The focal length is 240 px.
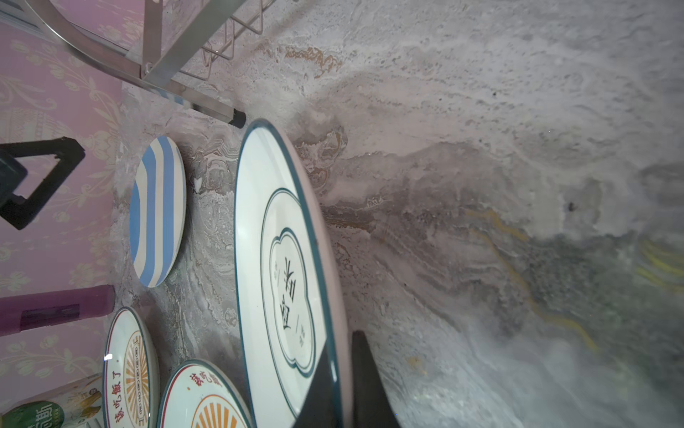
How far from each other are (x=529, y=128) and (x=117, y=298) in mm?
641

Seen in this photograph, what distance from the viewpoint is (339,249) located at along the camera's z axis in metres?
0.172

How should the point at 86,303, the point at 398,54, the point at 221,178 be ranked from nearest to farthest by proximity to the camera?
1. the point at 398,54
2. the point at 221,178
3. the point at 86,303

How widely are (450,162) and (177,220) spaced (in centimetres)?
33.2

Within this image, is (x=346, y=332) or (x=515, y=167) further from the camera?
(x=515, y=167)

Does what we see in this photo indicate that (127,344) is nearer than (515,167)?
No

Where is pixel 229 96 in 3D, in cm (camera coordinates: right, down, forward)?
(-12.9, -11.9, 27.3)

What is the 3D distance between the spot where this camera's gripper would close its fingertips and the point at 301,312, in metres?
0.052

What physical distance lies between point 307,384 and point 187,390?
8.27 inches

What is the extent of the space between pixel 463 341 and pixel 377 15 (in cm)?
19.9

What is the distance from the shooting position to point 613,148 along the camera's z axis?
0.322 ft

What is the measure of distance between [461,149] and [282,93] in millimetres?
164

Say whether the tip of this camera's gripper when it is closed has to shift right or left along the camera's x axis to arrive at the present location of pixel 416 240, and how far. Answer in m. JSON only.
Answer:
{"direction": "right", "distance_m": 0.044}

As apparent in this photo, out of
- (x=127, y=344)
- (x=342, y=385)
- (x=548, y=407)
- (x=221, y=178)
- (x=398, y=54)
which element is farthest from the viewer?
(x=127, y=344)

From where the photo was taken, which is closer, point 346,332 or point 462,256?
point 346,332

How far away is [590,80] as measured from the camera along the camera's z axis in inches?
4.08

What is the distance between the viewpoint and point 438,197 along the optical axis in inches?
5.35

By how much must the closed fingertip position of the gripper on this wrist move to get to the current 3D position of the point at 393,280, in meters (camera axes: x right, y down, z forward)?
(0.032, -0.009, 0.053)

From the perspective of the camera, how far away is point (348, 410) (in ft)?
0.201

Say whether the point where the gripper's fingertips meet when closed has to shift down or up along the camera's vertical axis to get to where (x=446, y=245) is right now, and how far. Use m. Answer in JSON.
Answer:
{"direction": "up", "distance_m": 0.032}

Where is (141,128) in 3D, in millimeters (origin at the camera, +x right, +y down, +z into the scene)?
(-370, -138, 439)

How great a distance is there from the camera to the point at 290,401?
146mm

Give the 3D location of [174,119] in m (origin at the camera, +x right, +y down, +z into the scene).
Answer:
(-0.253, -0.124, 0.358)

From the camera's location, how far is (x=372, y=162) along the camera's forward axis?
0.529 ft

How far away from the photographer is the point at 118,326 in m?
0.375

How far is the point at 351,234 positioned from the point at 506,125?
4.15 inches

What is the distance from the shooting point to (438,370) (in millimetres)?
129
